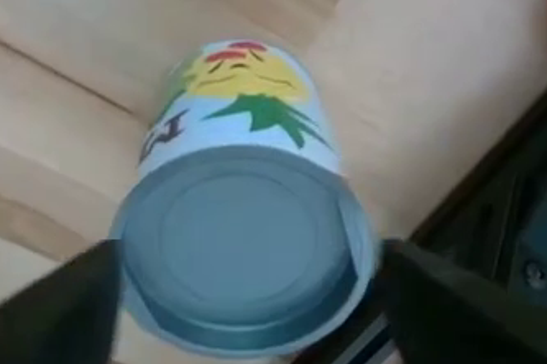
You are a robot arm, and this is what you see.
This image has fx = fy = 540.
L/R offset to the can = 3 millimetres to the left
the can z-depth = 116 millimetres
